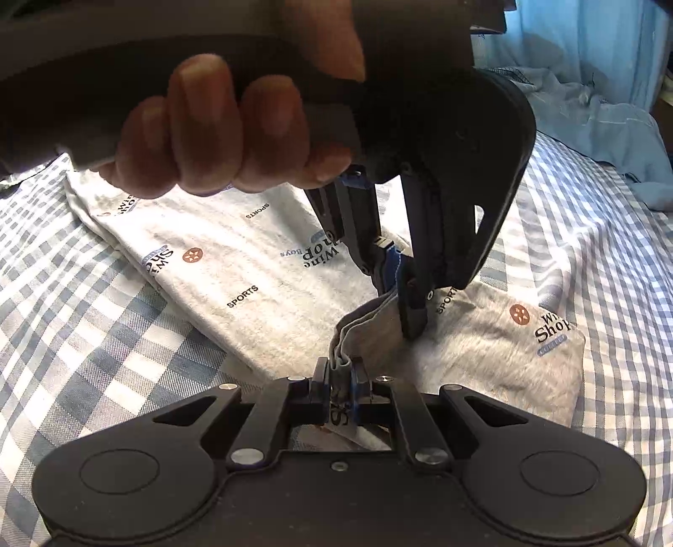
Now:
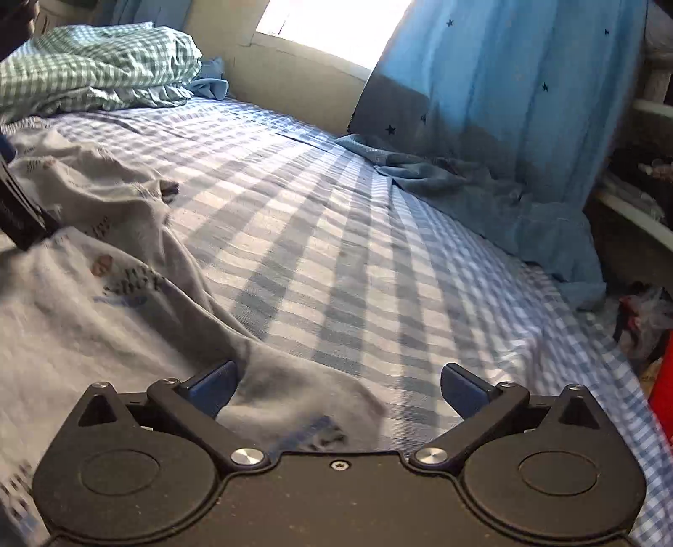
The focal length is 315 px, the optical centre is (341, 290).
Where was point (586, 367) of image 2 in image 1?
[651, 260]
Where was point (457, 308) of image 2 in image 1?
[526, 200]
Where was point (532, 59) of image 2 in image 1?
out of view
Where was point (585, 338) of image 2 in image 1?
[654, 235]
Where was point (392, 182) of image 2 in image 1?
hidden
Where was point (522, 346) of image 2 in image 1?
[583, 232]
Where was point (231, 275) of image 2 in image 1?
hidden
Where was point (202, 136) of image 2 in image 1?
hidden
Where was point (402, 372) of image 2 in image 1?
hidden
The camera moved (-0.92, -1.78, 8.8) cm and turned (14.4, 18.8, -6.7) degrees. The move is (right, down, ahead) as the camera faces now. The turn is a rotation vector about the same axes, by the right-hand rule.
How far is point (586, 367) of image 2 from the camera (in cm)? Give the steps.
In image 1: (651, 260)
Lens distortion: too large to triangulate
Depth by eye ≈ 36.8 cm
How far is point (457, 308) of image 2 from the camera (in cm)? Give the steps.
In image 1: (526, 200)
Lens distortion: too large to triangulate
Depth by eye ≈ 33.4 cm
